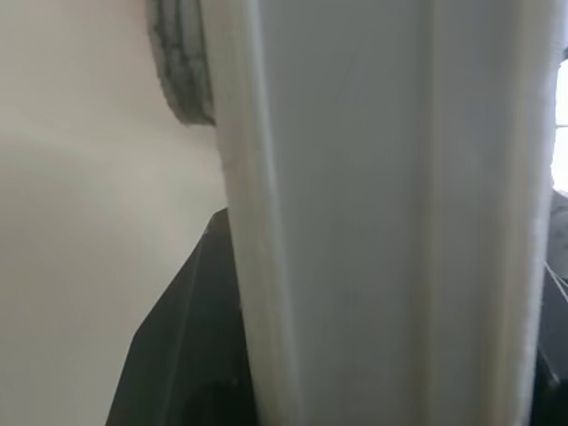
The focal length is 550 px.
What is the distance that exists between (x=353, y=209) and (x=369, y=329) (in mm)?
13

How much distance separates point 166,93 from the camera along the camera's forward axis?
0.208ft

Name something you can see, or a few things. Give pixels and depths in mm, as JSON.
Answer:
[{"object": "box", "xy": [380, 187], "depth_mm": 56}]

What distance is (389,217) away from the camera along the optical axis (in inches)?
2.21

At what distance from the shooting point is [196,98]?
62mm

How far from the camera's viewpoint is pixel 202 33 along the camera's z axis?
0.06 metres

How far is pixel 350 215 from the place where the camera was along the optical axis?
56mm

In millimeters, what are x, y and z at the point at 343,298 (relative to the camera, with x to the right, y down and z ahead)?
(6, 9, 57)

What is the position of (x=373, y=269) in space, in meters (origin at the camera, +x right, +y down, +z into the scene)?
(0.009, 0.006, 0.057)

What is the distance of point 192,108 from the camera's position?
6.3cm

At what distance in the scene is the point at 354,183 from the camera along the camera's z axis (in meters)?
0.06

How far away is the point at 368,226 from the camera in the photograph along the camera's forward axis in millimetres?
56
